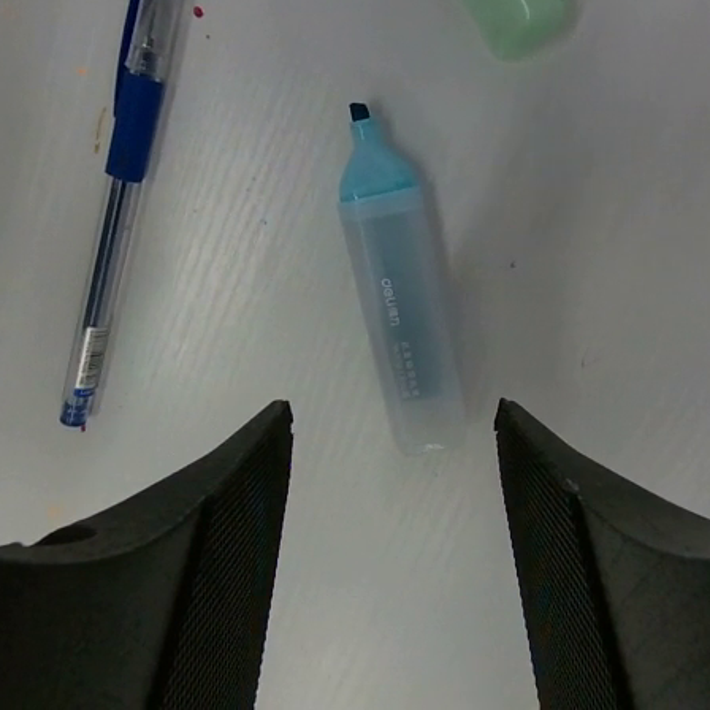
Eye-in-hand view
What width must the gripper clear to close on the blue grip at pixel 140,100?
0.4 in.
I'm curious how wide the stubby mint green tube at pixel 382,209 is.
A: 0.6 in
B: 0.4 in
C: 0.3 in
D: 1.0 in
D: 1.0 in
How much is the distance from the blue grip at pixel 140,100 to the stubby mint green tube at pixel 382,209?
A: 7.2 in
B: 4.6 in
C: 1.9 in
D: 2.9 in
D: 2.9 in
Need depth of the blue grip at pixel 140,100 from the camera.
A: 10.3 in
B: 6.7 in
B: 6.7 in
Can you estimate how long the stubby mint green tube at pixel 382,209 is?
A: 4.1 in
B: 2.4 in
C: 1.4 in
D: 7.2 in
A: 4.1 in
